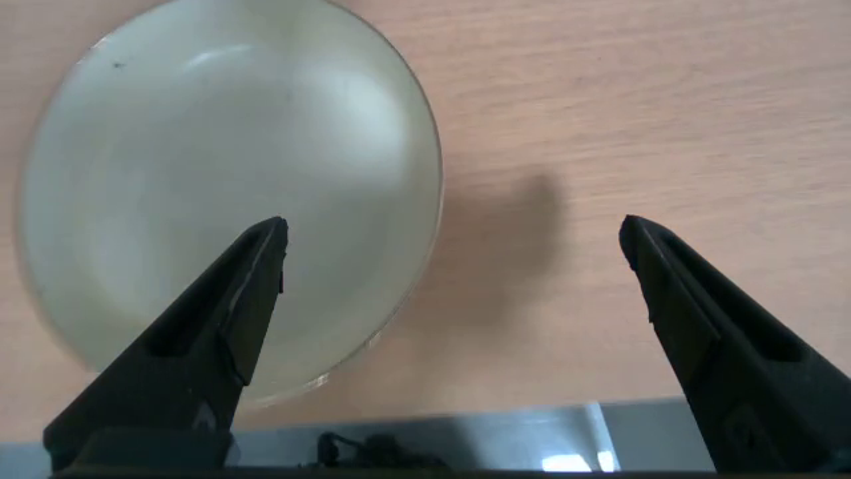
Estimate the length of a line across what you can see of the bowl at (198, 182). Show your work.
True size ≈ 15.8 cm
Edges: (33, 144), (433, 238)
Size in the image = sqrt((433 - 33)^2 + (238 - 144)^2) = 411 px
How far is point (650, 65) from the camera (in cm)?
18.5
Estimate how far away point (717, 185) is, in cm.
17.0
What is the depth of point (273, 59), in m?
0.192
